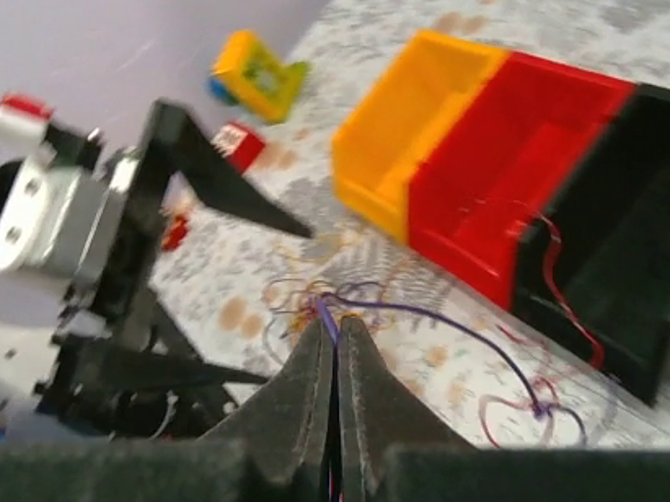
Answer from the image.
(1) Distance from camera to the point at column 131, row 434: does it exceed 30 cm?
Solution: Yes.
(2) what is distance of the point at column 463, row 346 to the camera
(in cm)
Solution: 51.1
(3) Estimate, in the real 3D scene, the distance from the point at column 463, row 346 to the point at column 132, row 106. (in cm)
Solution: 58.9
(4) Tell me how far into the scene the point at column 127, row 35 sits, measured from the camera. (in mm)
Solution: 832
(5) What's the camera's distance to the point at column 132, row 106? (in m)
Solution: 0.872
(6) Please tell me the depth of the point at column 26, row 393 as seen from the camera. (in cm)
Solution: 55.2
